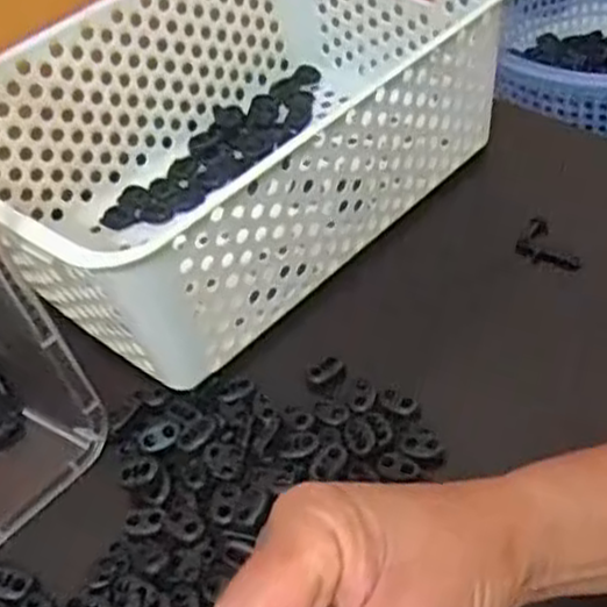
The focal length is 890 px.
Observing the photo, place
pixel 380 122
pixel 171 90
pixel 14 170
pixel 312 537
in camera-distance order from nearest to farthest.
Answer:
pixel 312 537 < pixel 380 122 < pixel 14 170 < pixel 171 90

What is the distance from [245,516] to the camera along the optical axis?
39.3 cm

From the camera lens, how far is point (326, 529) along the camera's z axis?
0.265 m

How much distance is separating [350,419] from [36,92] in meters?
0.278

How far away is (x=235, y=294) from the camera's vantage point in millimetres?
449

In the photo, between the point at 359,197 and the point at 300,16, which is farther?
the point at 300,16

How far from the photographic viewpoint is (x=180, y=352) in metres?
0.449

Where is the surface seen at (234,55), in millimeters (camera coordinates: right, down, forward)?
(-47, -172, 628)

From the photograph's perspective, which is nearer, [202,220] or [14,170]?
[202,220]

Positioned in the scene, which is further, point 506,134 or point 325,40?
point 325,40

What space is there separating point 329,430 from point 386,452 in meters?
0.030

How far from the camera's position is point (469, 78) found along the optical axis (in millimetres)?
511

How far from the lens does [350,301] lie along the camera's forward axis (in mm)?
535

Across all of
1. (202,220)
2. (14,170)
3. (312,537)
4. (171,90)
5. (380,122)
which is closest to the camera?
(312,537)

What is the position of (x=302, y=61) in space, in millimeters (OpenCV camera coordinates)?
(0, -181, 668)

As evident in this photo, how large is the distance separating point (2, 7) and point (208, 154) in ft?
0.493

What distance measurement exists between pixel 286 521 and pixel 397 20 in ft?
1.377

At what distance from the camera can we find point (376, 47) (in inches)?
24.47

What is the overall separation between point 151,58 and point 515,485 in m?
0.408

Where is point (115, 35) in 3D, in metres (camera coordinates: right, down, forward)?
(-0.115, -0.166, 0.566)

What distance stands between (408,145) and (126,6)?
0.672 feet

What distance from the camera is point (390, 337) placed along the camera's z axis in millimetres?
546

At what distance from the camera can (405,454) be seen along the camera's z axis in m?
0.413
